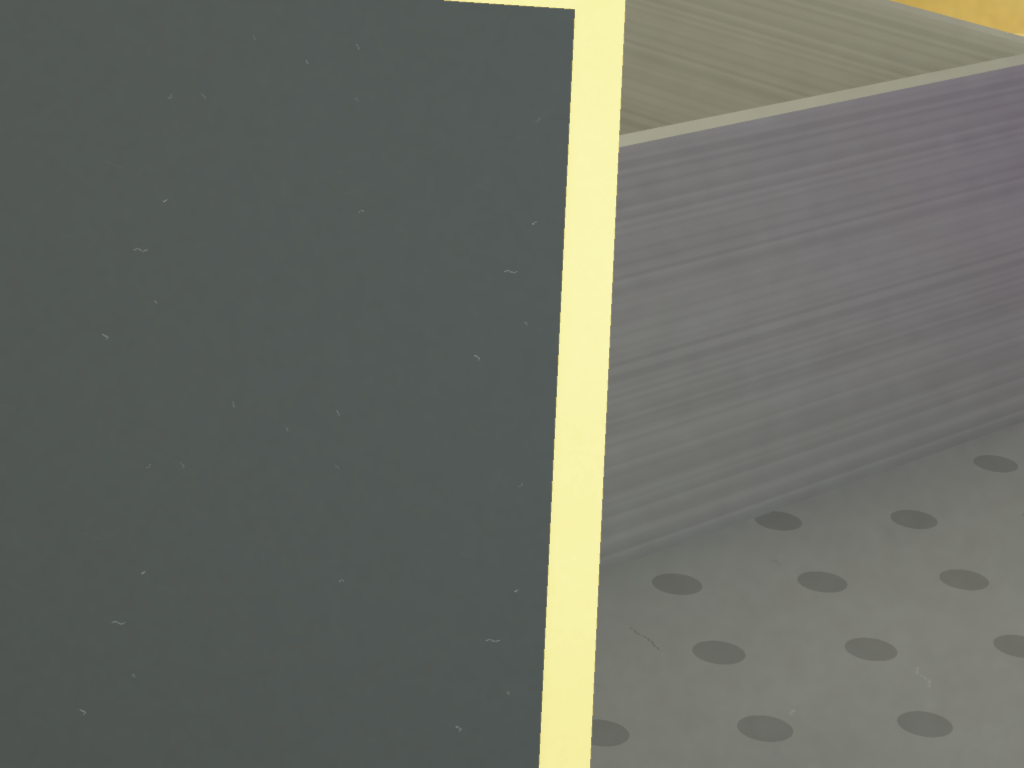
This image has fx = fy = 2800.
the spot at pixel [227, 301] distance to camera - 0.493 metres
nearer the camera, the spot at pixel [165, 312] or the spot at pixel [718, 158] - the spot at pixel [165, 312]
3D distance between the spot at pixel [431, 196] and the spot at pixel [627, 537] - 0.273 metres
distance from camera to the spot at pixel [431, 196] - 0.497 metres
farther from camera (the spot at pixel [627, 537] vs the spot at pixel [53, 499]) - the spot at pixel [627, 537]
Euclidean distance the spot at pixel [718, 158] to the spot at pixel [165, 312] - 0.272 metres
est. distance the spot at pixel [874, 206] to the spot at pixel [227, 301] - 0.337 metres
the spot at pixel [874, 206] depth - 0.792 metres
